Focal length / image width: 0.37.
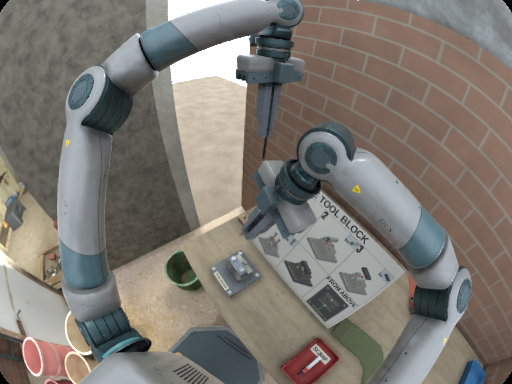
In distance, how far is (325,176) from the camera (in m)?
0.222

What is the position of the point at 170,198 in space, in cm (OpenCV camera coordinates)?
(-59.9, 4.6, 123.0)

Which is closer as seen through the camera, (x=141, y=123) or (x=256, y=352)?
(x=256, y=352)

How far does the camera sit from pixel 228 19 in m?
0.189

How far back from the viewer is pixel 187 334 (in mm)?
838

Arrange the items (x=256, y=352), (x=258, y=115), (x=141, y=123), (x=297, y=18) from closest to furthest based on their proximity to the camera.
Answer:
1. (x=297, y=18)
2. (x=258, y=115)
3. (x=256, y=352)
4. (x=141, y=123)

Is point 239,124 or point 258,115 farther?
point 239,124

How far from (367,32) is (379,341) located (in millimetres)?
1044

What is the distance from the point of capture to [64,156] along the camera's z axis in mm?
167

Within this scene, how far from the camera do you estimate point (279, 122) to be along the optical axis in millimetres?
946

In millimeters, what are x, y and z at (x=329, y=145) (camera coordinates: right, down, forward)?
(83, -53, 198)

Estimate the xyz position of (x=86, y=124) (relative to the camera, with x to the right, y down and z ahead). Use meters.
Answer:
(-0.243, -0.097, 0.181)

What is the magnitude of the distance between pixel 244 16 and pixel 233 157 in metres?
2.232

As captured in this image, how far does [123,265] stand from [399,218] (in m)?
1.845

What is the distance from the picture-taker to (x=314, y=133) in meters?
0.207

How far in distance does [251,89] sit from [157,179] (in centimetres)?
79.2

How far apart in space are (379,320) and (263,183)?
654 mm

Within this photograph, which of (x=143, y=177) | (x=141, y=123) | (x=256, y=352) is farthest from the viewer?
(x=143, y=177)

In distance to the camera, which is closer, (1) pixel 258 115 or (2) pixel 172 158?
(1) pixel 258 115

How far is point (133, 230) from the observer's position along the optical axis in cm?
116.6

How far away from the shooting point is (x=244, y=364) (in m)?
0.749

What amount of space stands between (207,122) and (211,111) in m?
0.496

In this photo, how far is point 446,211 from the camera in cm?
40.3
